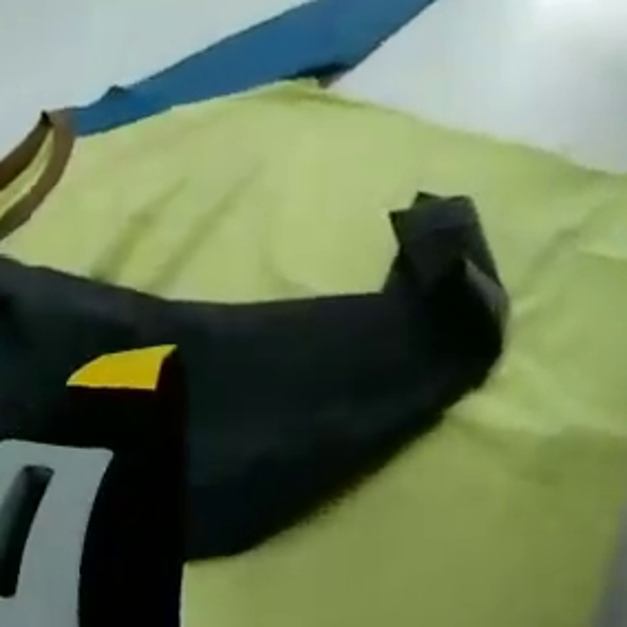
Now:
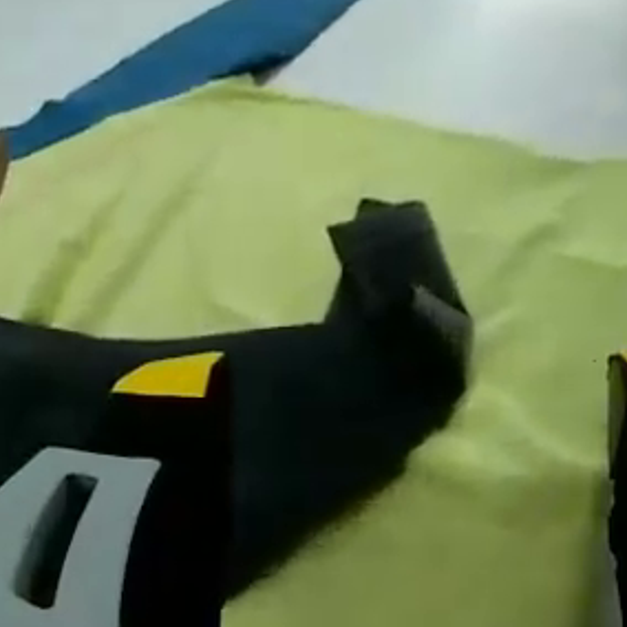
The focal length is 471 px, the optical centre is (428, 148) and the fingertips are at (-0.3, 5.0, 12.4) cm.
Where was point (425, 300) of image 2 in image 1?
[477, 277]
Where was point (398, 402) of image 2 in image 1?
[439, 366]
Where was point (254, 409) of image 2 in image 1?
[293, 370]
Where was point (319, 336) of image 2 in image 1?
[375, 304]
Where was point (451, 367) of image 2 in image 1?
[494, 336]
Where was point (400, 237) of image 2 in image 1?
[450, 226]
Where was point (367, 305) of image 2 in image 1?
[421, 281]
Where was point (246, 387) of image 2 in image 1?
[287, 351]
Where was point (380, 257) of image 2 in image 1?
[433, 241]
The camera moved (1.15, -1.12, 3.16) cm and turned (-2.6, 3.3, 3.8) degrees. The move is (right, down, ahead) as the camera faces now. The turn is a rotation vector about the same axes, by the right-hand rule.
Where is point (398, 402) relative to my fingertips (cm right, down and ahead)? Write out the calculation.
Same point in image 1: (439, 366)
Lens distortion: too large to triangulate
Depth ≈ 14.6 cm
Right of the camera ≈ -1.1 cm
Down from the camera ≈ 8.8 cm
Offset = (right, down, depth) − fingertips = (-1.1, 8.8, 14.6) − (-0.3, 5.0, 12.4) = (-0.8, 3.8, 2.2) cm
Between the fingers? no
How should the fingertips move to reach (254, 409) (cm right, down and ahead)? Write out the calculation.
Same point in image 1: (293, 370)
Lens distortion: too large to triangulate
Depth ≈ 13.9 cm
Right of the camera ≈ -6.1 cm
Down from the camera ≈ 9.2 cm
Offset = (right, down, depth) − fingertips = (-6.1, 9.2, 13.9) − (-0.3, 5.0, 12.4) = (-5.8, 4.2, 1.5) cm
Between the fingers? no
